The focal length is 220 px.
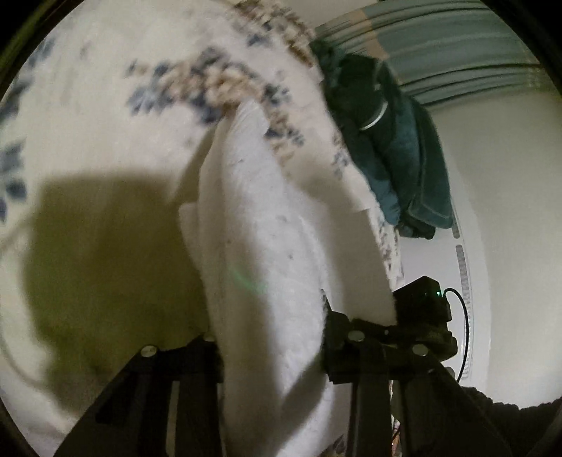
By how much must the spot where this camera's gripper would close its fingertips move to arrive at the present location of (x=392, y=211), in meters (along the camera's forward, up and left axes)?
(0.518, 0.125, -0.379)

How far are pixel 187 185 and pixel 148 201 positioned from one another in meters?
0.031

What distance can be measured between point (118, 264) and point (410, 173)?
70.9cm

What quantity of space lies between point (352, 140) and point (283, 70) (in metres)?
0.278

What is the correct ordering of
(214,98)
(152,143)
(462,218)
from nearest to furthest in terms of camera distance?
(152,143), (214,98), (462,218)

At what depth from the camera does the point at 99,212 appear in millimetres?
83

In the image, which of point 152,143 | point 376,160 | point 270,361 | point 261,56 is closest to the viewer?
point 270,361

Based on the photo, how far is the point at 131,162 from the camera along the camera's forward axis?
100mm

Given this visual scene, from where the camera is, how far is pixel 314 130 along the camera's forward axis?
328 mm

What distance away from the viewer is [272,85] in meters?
0.250

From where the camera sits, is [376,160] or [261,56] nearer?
[261,56]

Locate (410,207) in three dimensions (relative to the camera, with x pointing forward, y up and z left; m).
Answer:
(0.686, 0.113, -0.480)

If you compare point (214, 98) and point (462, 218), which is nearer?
point (214, 98)

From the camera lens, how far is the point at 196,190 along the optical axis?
13.6cm

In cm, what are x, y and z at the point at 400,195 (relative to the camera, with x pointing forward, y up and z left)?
(61.4, 13.8, -39.1)

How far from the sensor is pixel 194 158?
0.452ft

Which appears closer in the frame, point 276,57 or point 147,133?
point 147,133

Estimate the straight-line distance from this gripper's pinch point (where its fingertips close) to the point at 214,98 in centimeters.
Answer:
17.6

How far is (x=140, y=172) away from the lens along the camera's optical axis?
10.5 cm

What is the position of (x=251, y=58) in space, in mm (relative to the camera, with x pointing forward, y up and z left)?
(225, 255, 41)

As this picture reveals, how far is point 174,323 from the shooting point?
10.6 cm

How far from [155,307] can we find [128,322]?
19 millimetres

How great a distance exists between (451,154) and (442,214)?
676 mm

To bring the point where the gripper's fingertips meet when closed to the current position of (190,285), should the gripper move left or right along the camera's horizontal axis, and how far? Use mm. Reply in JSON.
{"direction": "left", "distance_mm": 54}

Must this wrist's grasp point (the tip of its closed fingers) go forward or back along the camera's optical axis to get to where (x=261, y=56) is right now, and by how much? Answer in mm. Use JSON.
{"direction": "forward", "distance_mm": 118}

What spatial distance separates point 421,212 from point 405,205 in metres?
0.122

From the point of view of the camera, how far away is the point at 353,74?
0.527 meters
